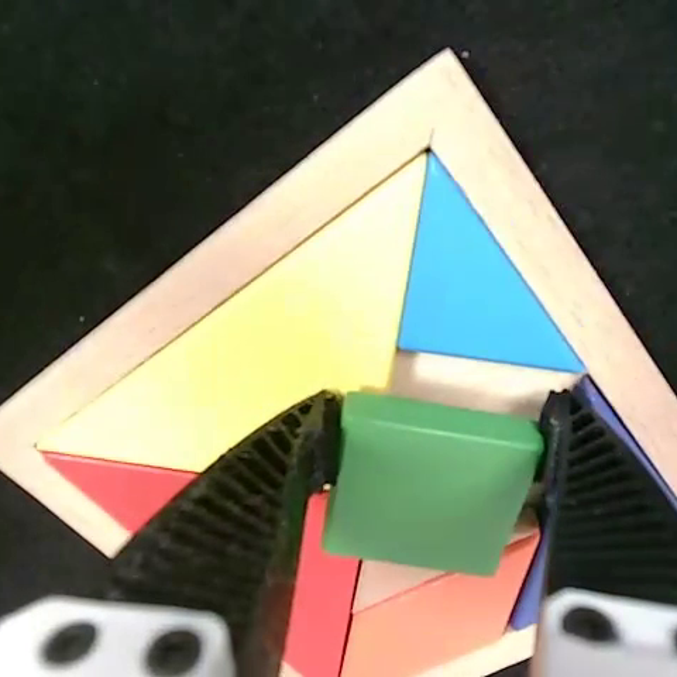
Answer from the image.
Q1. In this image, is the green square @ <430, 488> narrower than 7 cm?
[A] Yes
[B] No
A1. [A]

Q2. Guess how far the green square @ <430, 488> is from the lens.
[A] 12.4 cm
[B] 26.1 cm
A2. [A]

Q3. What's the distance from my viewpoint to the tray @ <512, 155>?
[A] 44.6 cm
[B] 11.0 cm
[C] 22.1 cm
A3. [B]

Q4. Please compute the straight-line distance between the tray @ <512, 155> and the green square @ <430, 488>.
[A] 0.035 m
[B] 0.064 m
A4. [B]

